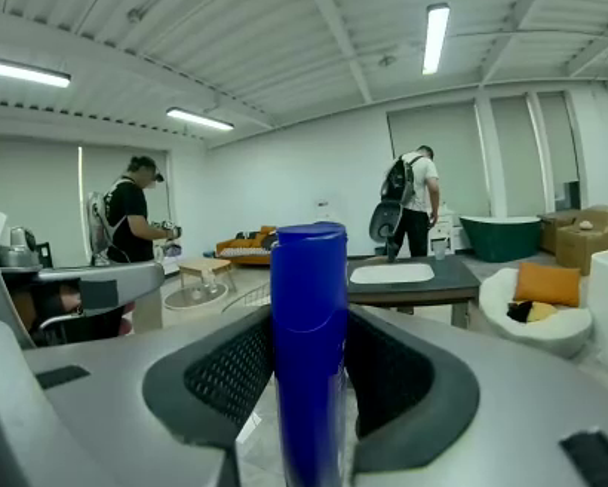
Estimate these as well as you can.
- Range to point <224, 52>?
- I'd say 1.76 m.
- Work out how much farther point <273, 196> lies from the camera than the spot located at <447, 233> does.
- Point <273, 196> is farther by 1.55 m.
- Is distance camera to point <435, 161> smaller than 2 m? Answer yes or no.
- no
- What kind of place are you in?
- I'm indoors, in a large room with pale walls, ceiling strip lights and various pieces of furniture.
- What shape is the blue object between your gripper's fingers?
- It's an upright cylinder.
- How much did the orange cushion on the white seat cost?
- I can't tell from the photo what the cushion cost.
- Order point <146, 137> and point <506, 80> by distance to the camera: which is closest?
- Point <506, 80> is nearer.
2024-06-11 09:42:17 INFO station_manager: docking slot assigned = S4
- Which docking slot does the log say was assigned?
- The log says docking slot S4 was assigned.
